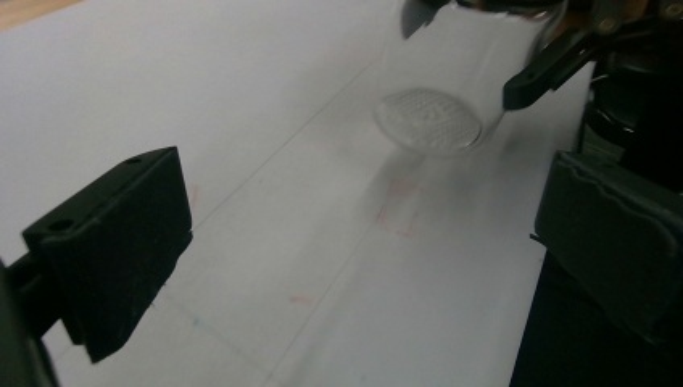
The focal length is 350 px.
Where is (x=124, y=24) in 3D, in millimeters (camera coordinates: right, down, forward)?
(-224, -175, 359)

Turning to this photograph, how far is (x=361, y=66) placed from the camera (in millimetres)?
349

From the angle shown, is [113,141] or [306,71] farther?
[306,71]

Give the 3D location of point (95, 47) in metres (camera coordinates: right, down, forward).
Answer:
(-0.235, -0.140, 0.332)

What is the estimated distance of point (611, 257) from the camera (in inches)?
2.61

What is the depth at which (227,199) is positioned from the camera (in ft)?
0.783

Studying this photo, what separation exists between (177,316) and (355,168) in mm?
152

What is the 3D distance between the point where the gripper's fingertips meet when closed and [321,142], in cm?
17.7

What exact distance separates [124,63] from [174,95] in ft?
0.232

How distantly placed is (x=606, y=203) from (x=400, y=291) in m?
0.154

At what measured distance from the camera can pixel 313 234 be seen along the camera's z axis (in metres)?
0.228

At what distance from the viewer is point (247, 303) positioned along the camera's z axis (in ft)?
0.647

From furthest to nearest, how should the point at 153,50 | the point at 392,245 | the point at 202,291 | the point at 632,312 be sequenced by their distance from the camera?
the point at 153,50, the point at 392,245, the point at 202,291, the point at 632,312

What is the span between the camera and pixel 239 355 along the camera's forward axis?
18.0 cm

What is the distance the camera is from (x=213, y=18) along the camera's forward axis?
38.1cm

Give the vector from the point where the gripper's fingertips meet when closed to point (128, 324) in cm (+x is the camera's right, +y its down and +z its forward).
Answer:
(-4.5, 2.9, -4.2)

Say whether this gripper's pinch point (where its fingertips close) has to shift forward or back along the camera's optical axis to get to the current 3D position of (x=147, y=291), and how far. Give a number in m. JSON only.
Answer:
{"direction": "back", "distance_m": 0.037}

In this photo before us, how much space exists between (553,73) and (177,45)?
331 millimetres

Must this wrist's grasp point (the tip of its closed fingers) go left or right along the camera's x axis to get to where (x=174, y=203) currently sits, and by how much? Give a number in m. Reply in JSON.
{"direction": "left", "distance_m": 0.042}

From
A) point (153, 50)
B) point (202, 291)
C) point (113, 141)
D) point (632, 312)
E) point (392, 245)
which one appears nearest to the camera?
point (632, 312)

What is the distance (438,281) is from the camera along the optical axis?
216 mm

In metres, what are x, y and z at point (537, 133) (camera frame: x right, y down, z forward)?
(0.176, -0.055, 0.314)

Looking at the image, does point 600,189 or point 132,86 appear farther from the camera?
point 132,86

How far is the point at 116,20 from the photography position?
1.190 ft

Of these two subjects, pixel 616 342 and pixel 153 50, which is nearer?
pixel 616 342

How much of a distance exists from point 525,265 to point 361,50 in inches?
10.28

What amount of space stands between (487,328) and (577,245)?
0.486 feet
